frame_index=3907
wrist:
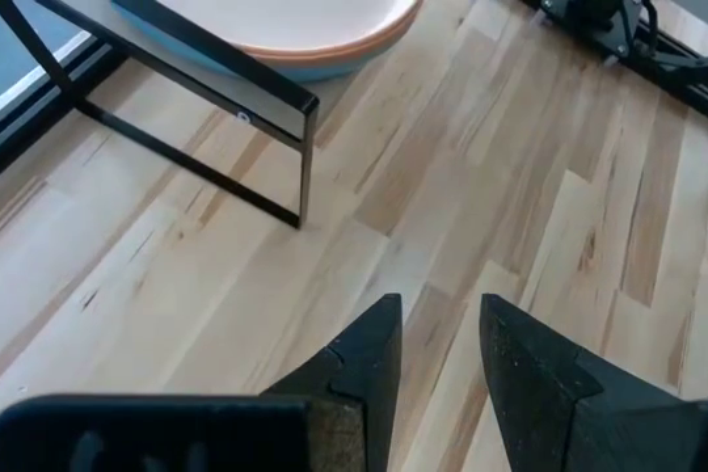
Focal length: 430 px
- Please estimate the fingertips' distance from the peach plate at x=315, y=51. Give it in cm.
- approx. 15.6 centimetres
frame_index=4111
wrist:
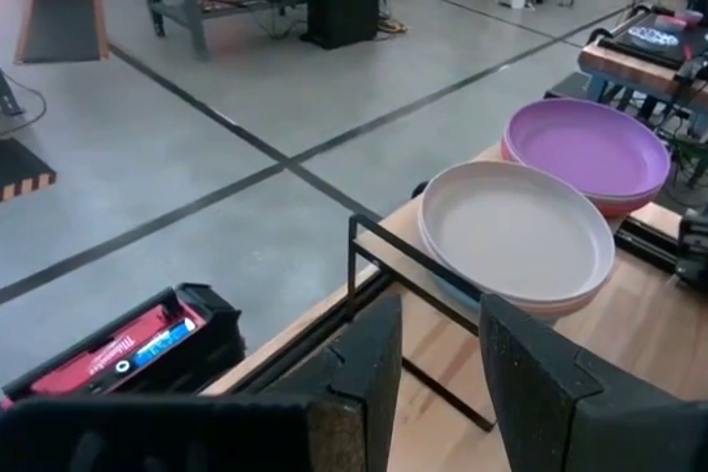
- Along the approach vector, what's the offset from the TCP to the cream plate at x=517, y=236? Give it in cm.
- approx. 29.7 centimetres
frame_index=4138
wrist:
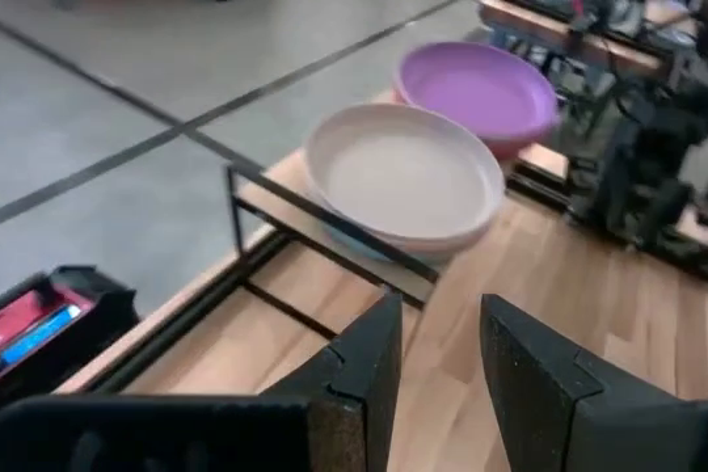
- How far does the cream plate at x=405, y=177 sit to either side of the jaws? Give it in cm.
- left: 1.3 centimetres
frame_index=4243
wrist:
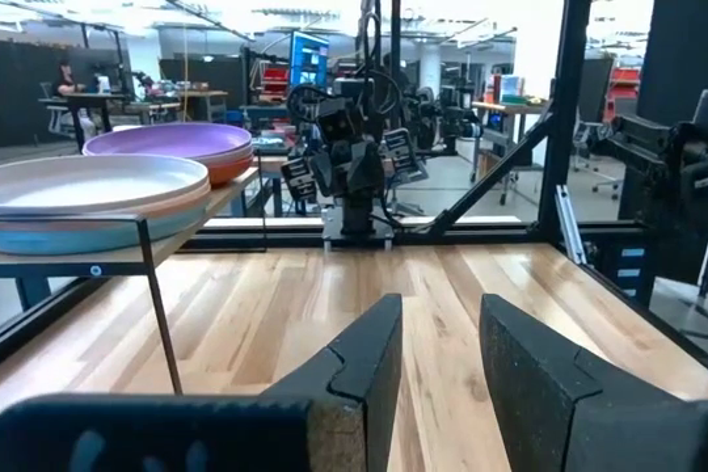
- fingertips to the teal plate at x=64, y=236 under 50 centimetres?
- yes
